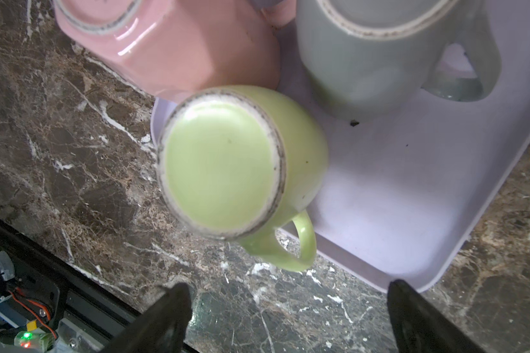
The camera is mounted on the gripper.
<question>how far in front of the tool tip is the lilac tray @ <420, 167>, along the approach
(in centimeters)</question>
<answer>About 8.5 centimeters, forward only.</answer>
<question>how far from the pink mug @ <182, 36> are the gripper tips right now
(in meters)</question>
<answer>Something like 0.113 meters.</answer>
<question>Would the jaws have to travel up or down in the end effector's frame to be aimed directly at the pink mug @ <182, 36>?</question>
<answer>Shift up.</answer>
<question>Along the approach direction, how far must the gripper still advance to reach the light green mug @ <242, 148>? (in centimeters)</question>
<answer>1.8 centimeters more.</answer>
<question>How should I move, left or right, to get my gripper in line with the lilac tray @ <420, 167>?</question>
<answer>The lilac tray @ <420, 167>? right.</answer>
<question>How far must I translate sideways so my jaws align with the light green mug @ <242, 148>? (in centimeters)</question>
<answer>I'd say 1.8 centimeters left.</answer>
